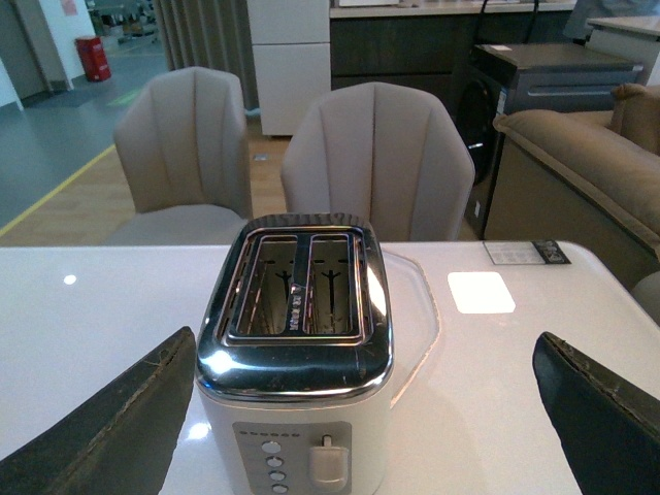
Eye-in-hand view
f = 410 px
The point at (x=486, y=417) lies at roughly 46.4 centimetres from the camera.
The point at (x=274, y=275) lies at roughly 42.0 centimetres from the camera.
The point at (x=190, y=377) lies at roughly 9.7 centimetres from the camera.
